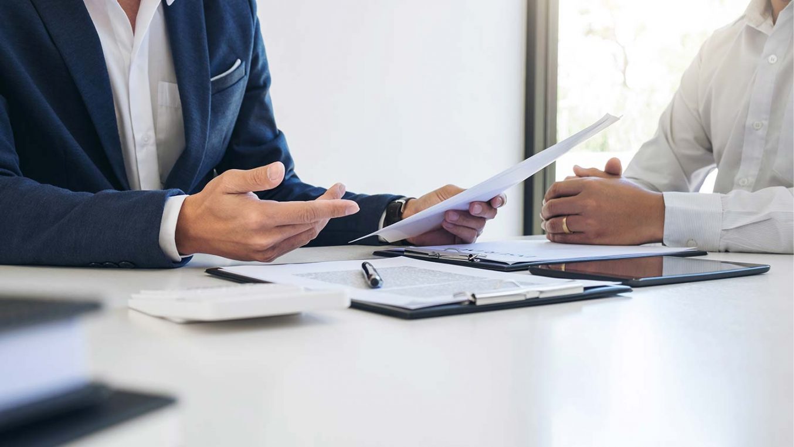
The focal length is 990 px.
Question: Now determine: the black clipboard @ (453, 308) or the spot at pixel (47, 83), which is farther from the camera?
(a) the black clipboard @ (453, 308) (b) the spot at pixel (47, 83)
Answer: (b)

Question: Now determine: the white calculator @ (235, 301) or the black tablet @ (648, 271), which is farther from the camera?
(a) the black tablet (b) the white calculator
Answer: (a)

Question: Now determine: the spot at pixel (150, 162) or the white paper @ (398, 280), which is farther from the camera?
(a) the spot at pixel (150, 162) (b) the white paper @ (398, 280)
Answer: (a)

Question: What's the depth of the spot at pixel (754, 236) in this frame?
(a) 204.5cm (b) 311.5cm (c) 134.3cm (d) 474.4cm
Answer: (c)

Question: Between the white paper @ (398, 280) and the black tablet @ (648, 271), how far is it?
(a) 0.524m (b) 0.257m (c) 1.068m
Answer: (b)

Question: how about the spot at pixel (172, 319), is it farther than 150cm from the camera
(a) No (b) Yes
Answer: (a)

